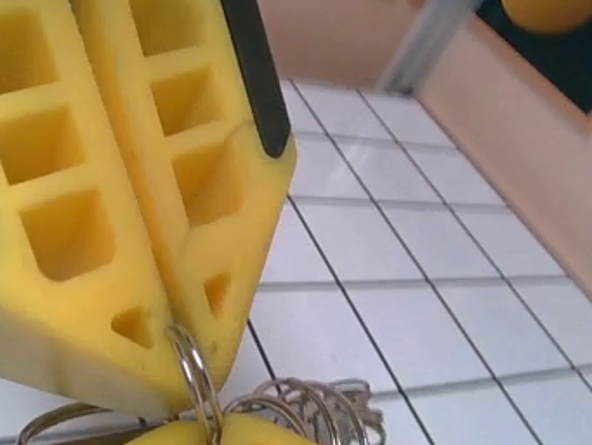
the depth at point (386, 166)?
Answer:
74.5 cm.
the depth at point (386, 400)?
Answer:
49.1 cm.
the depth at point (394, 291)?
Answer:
58.9 cm.
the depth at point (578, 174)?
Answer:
78.7 cm.
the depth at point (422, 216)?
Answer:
70.0 cm.
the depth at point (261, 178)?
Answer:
9.8 cm.
